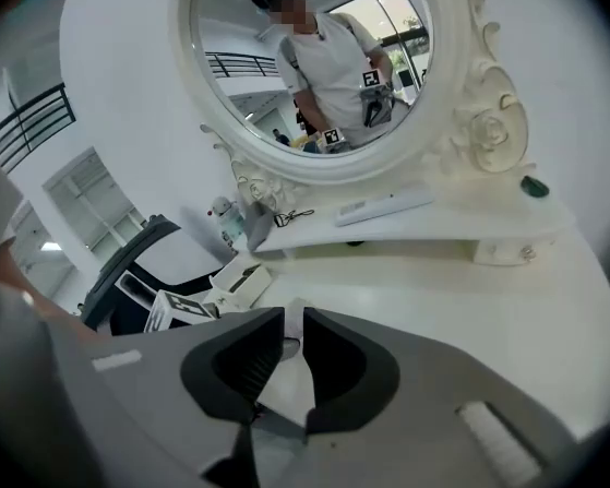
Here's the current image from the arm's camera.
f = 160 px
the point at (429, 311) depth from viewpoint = 21.5 cm
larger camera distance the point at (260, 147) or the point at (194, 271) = the point at (194, 271)
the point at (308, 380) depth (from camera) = 22.4 cm
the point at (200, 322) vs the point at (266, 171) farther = the point at (266, 171)
